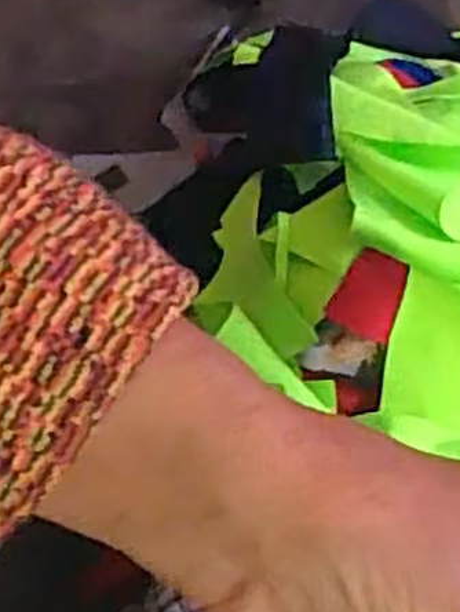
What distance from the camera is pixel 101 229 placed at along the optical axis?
22.5 centimetres

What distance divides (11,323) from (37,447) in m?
0.026

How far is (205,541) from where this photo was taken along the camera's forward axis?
0.688 ft

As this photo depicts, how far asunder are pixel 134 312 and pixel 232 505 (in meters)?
0.045

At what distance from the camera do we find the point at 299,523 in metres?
0.195

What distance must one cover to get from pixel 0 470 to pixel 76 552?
21.27 inches

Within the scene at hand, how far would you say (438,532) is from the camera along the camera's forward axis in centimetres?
19.6

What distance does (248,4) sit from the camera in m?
0.825

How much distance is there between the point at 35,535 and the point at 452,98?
42.0cm

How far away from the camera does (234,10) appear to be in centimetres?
82.7

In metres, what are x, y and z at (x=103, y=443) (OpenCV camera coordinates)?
(-0.026, 0.029, 0.211)

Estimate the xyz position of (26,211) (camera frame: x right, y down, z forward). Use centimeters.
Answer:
(-4.2, -2.0, 21.9)

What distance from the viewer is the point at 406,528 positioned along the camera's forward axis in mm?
195

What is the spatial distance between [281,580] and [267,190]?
395mm

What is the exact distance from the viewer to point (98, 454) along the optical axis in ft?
0.695

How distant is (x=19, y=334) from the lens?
20.7cm

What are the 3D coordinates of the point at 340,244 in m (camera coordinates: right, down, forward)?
(0.062, -0.034, 0.552)
